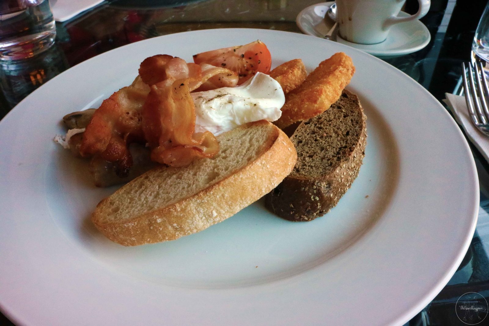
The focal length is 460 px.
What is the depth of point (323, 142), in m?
0.30
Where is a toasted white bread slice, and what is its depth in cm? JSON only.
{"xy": [198, 189], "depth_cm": 25.9}
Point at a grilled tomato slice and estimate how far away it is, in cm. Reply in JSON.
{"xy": [239, 59], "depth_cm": 33.3}
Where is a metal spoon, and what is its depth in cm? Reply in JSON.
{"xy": [335, 26], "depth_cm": 45.1}
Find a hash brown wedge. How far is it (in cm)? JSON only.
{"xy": [317, 90], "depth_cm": 30.1}
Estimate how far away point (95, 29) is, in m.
0.49
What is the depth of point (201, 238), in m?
0.27
